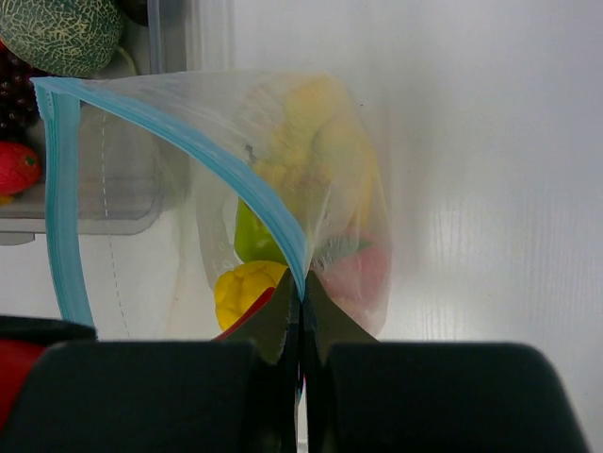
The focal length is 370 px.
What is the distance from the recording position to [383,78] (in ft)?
1.140

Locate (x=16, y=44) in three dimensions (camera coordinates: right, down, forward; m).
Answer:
(-0.271, -0.174, 0.343)

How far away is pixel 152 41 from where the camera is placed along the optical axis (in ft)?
1.066

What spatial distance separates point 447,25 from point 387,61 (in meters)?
0.058

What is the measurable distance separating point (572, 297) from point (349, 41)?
0.309 metres

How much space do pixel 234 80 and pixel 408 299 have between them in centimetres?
28.1

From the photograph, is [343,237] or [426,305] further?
[426,305]

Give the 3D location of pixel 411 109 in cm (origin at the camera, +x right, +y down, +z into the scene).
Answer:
(9.9, -11.2, 34.3)

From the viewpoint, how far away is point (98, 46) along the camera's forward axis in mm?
369

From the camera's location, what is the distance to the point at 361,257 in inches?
13.22

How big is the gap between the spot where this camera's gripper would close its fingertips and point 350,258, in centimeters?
17.8

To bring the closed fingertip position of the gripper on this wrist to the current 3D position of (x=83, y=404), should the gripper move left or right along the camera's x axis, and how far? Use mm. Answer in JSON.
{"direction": "left", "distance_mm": 17}

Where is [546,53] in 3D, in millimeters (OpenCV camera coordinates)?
(203, -149, 306)

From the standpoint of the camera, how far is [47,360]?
0.033m

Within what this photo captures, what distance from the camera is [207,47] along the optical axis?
400 mm

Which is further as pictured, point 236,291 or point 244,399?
point 236,291

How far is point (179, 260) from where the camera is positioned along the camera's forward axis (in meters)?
0.437

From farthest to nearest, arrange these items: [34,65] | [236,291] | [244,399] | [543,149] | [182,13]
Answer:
[182,13]
[34,65]
[543,149]
[236,291]
[244,399]

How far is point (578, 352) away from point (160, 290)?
17.22 inches

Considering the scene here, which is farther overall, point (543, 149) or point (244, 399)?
point (543, 149)

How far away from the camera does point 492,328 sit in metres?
0.337

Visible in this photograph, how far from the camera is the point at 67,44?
349mm

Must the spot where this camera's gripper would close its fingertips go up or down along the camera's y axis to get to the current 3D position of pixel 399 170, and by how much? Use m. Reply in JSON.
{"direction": "up", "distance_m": 0.076}

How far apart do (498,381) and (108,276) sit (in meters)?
0.515

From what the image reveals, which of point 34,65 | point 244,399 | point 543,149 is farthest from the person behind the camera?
point 34,65

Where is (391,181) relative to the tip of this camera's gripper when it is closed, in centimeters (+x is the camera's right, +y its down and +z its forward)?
(8.4, -6.6, 20.4)

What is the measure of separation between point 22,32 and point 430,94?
1.237 ft
